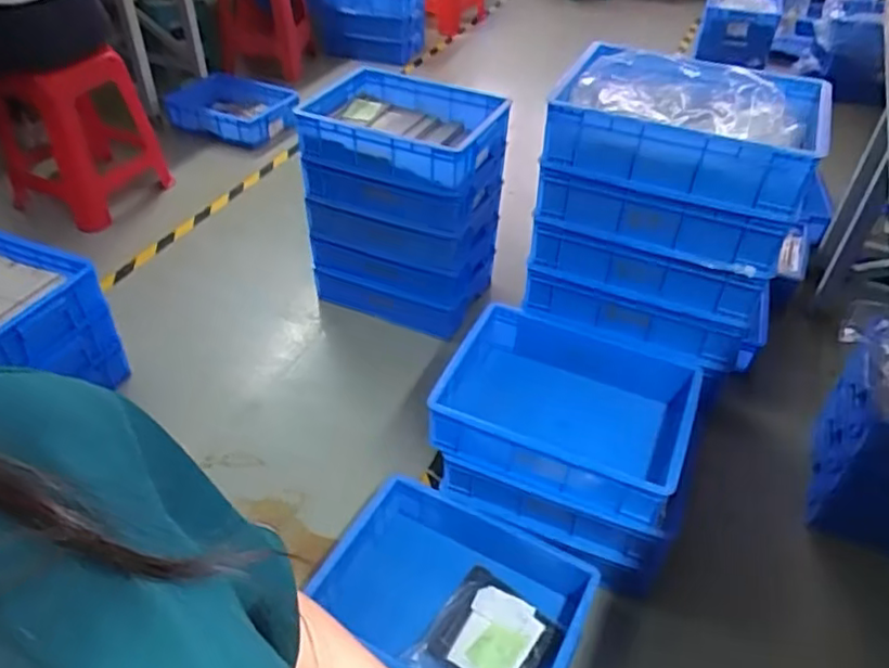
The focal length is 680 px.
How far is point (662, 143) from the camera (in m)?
1.02
